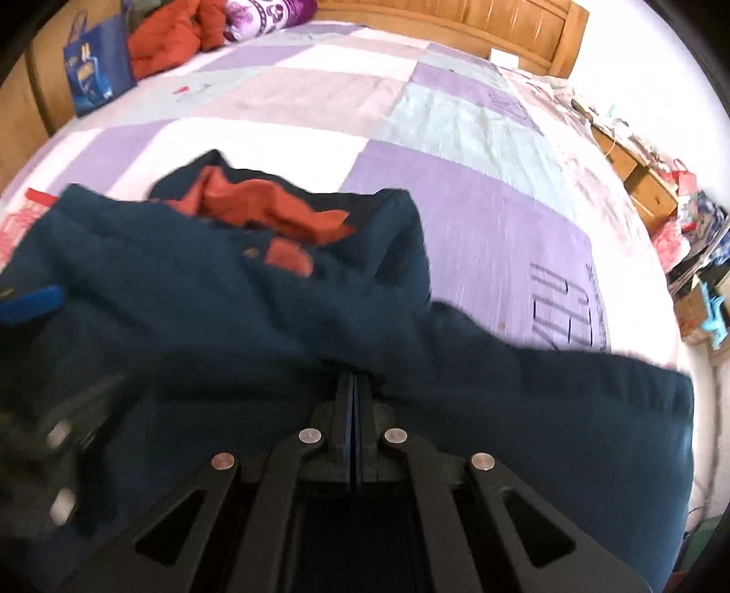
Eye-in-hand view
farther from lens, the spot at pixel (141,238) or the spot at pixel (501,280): the spot at pixel (501,280)
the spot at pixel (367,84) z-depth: 40.0 centimetres
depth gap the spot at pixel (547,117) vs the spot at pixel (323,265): 38.1 centimetres
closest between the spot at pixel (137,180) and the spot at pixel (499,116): the spot at pixel (137,180)
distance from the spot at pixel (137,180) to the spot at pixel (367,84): 42.1 centimetres
